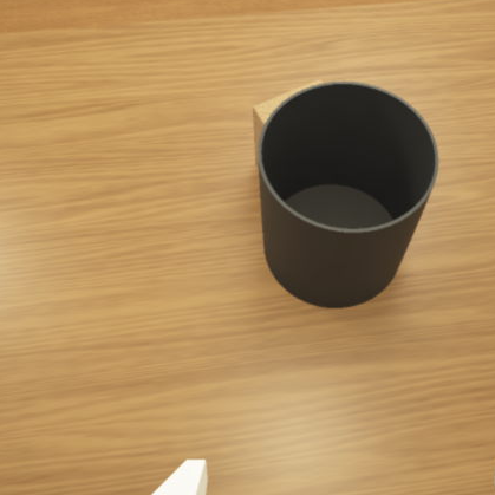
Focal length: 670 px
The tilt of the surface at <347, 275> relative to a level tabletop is 89°.
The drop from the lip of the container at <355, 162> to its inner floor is 4.9 inches.
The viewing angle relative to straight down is 27°.
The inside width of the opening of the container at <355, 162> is 4.4 inches.
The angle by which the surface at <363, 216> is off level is 0°.
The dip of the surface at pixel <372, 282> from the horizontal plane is 89°.
